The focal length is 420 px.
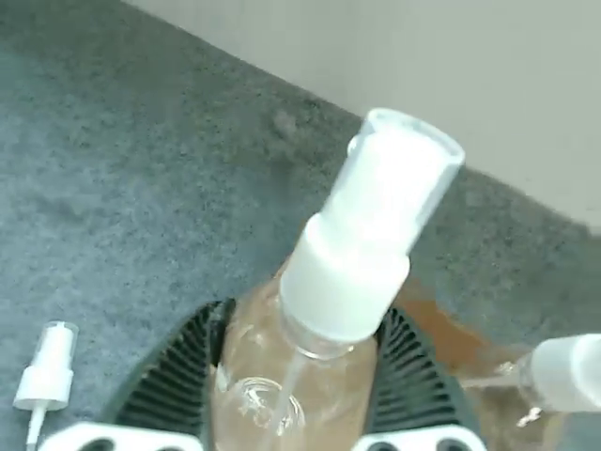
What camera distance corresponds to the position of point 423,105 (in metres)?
0.318

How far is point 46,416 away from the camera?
0.210 meters

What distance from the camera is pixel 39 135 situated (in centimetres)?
30.6

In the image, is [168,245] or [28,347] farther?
[168,245]

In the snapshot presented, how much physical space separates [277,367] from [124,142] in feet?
0.858

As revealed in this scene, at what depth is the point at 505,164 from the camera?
0.316 metres

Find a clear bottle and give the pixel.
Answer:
[268,377]

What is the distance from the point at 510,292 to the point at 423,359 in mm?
209

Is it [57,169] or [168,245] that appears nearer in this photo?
[168,245]

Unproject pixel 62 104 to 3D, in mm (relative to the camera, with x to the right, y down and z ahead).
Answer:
(-190, -93, 324)

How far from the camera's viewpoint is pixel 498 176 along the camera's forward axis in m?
0.324

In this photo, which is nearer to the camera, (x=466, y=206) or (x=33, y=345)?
(x=33, y=345)

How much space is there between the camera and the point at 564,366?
0.128 metres

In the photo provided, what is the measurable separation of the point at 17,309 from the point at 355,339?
22.3cm

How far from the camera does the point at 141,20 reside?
0.389 m

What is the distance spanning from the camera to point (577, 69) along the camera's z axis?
251 mm

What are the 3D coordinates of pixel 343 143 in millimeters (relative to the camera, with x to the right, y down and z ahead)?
(25, -65, 335)

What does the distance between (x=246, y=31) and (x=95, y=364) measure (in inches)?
10.84
